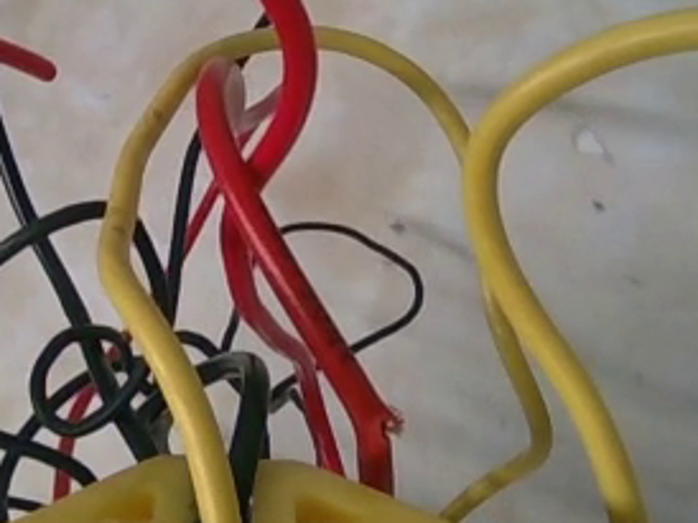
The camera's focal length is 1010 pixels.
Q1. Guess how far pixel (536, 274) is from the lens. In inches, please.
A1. 9.3in

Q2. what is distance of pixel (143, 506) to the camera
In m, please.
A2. 0.084m

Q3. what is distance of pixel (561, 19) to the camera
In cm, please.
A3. 26.0cm

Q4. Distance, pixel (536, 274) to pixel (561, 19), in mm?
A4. 70mm

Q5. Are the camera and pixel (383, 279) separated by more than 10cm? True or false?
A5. true

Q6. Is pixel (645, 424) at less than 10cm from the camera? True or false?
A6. false

